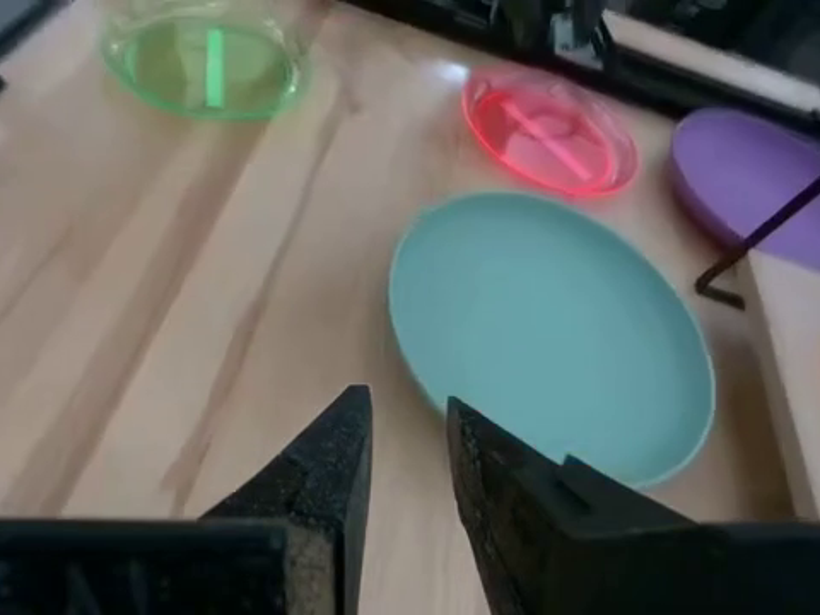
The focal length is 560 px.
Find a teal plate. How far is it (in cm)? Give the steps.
Position in the image: (549, 325)
Edges: (391, 260), (715, 399)
Size in the image = sqrt((715 - 391)**2 + (399 - 260)**2) = 353 px
True size ~ 19.4 cm
Distance = focal length * true size / size in the image = 560 * 19.4 / 353 = 30.8 cm
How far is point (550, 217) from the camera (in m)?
0.369
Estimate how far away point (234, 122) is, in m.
0.393
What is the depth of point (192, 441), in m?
0.260
